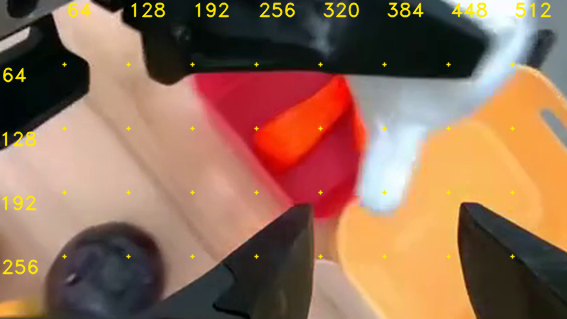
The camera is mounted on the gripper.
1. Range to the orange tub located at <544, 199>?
approx. 348 mm
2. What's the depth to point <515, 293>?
approx. 73 mm
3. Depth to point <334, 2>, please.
approx. 97 mm
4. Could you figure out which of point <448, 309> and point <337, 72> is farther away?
point <448, 309>
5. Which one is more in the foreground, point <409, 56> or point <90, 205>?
point <409, 56>
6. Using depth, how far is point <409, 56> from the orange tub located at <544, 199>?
approx. 317 mm
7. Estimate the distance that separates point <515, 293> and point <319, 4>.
approx. 70 mm
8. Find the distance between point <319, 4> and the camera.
approx. 99 mm
